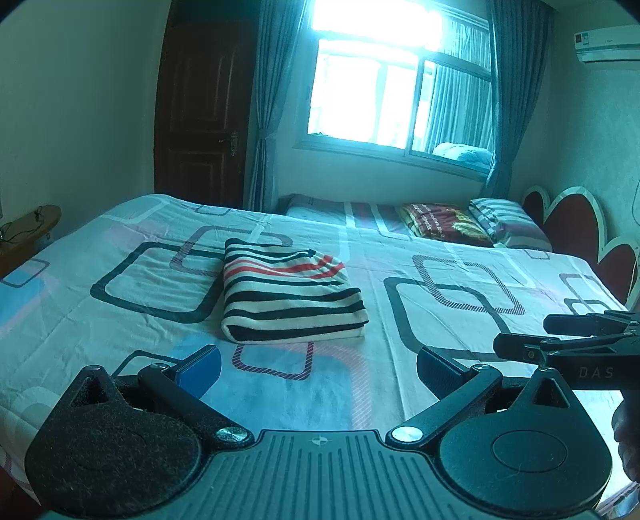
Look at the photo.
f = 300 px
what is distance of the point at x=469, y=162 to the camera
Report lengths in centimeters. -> 226.7cm.
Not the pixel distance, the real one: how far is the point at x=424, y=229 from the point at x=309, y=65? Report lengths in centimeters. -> It's about 140.5cm.
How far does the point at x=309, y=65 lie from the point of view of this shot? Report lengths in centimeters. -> That's 174.4cm.
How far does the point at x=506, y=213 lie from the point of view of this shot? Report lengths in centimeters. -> About 174.0cm from the camera.
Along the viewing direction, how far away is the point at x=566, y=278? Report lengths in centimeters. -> 76.9cm or so.
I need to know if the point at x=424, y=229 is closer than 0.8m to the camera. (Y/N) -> N
